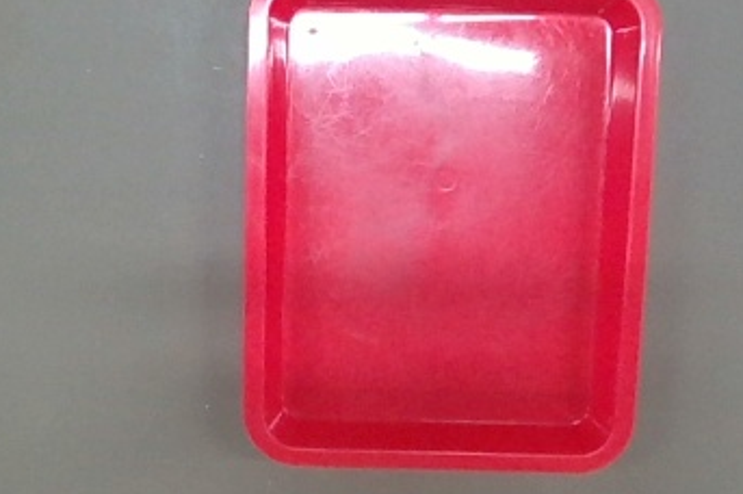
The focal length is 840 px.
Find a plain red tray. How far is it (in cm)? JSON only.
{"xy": [453, 215], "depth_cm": 57.5}
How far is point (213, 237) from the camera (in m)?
0.579
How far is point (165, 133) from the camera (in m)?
0.570
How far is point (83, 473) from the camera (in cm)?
60.0
